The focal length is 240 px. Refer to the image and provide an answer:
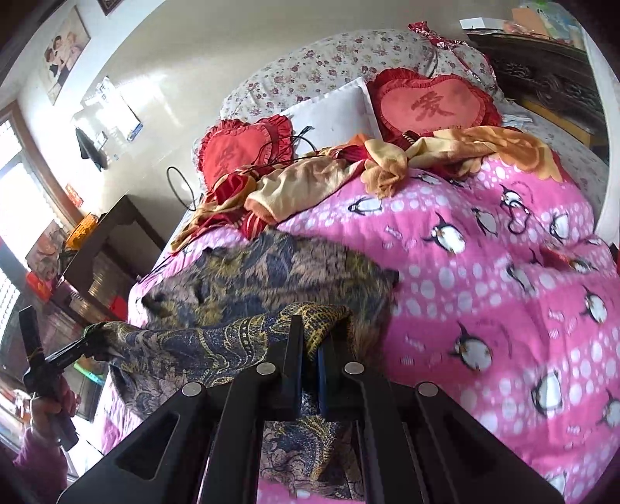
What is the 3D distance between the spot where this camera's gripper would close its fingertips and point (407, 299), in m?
0.144

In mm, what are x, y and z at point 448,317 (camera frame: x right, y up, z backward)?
(145, -59, -216)

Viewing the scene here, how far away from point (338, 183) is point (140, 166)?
5.213 ft

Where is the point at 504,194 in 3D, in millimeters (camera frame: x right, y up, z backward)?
(324, 111, -289)

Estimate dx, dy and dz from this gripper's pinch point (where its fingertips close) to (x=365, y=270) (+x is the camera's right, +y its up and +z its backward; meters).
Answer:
(0.055, 0.027, -0.111)

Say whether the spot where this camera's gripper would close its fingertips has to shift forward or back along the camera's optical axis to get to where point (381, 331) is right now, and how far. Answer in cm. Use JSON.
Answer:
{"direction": "forward", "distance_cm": 8.4}

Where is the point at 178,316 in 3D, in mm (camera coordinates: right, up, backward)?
(-228, -95, -360)

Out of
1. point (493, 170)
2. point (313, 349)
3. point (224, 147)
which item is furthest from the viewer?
point (224, 147)

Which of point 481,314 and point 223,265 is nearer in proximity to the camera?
point 481,314

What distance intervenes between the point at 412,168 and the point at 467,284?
0.256 m

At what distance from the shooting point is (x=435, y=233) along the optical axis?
0.250 metres

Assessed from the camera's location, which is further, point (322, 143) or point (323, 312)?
point (322, 143)

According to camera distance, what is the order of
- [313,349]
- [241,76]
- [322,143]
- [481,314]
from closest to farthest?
[313,349] → [481,314] → [322,143] → [241,76]

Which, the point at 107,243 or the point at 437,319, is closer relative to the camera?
the point at 437,319

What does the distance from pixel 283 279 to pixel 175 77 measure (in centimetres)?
134.4

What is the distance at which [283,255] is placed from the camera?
295mm

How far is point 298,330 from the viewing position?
0.341ft

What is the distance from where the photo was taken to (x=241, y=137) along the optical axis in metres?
0.720

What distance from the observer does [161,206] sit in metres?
1.515

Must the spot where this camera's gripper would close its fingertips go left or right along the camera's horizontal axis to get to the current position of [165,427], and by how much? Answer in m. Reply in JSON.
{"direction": "left", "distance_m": 0.044}

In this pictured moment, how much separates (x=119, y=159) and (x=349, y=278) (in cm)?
186.8

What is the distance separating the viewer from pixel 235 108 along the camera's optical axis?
2.542 ft

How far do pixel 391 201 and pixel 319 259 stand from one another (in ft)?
0.436

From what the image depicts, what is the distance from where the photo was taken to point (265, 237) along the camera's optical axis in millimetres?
339

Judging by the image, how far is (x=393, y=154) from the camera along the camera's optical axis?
1.097ft

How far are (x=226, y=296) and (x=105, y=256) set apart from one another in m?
2.512

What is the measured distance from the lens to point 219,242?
1.414 feet
